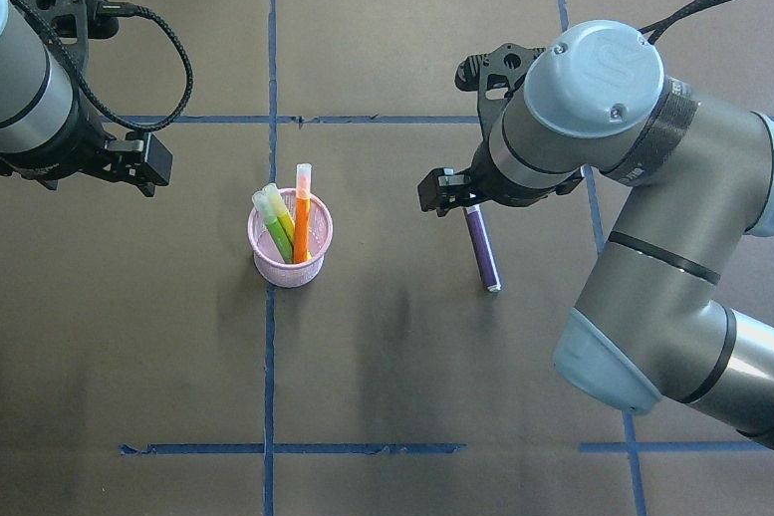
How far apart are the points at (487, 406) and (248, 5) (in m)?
0.601
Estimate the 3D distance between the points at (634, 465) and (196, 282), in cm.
52.4
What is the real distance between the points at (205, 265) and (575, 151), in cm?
46.5
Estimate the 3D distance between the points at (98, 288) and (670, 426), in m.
0.663
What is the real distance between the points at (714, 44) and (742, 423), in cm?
65.4
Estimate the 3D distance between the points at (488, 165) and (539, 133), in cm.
11.0
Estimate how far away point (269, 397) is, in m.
0.775
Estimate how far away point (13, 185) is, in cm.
86.2
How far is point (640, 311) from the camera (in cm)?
46.1
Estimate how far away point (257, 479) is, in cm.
74.4
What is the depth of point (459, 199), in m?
0.691
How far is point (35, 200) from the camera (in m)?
0.856
